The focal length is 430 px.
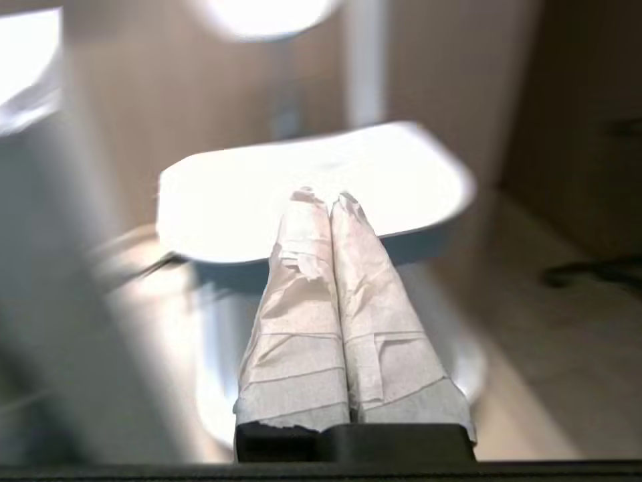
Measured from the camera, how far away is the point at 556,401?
1568mm

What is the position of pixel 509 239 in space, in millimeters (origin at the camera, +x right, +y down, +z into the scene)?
(939, -6, 2251)

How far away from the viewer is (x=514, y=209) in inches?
95.18

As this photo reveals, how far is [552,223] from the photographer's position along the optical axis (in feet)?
7.381

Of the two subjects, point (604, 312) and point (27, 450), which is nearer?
point (27, 450)

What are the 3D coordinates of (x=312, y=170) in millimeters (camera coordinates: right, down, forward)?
(-14, -108, 676)

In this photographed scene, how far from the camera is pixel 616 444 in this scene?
145.3cm

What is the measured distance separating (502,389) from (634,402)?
4.435 feet

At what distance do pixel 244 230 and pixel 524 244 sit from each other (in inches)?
79.27

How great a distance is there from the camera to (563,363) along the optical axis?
1.687 metres

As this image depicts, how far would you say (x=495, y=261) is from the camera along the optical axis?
2131 millimetres

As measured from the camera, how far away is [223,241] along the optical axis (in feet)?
1.647

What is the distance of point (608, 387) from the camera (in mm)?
1613

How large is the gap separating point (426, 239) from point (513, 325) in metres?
1.517

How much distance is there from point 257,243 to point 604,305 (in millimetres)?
1903

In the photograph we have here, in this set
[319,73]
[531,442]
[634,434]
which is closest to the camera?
[531,442]

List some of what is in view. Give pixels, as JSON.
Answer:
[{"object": "white tray", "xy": [235, 200]}]

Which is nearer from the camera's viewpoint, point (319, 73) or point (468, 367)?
point (468, 367)
